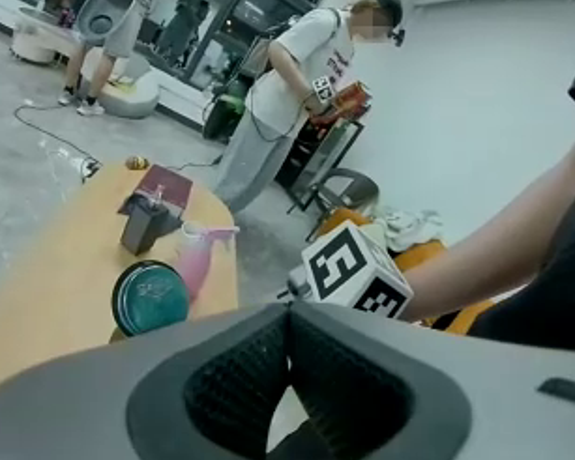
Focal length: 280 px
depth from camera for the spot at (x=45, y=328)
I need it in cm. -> ~39.9 centimetres
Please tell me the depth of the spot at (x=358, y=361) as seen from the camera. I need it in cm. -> ~8.3 centimetres
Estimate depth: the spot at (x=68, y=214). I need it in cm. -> ~60.4 centimetres
